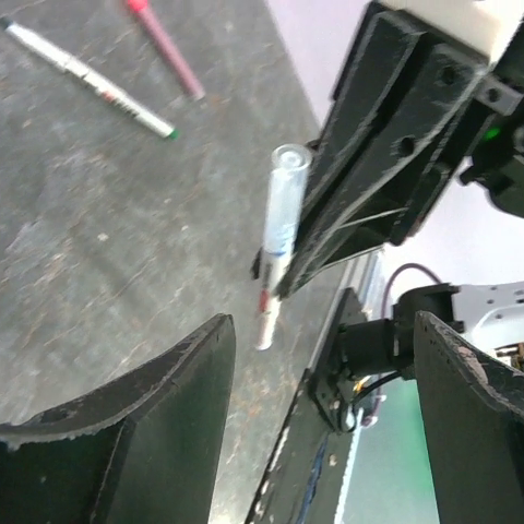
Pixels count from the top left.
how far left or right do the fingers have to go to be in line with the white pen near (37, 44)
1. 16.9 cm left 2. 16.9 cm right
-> 1.
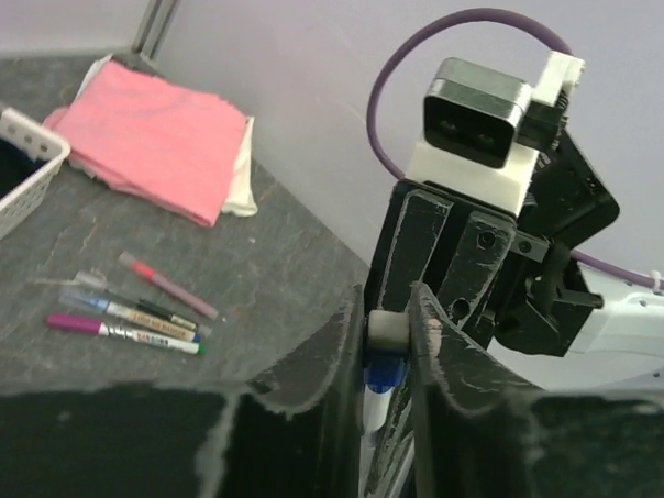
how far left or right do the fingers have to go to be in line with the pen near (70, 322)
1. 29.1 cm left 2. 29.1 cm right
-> 1.
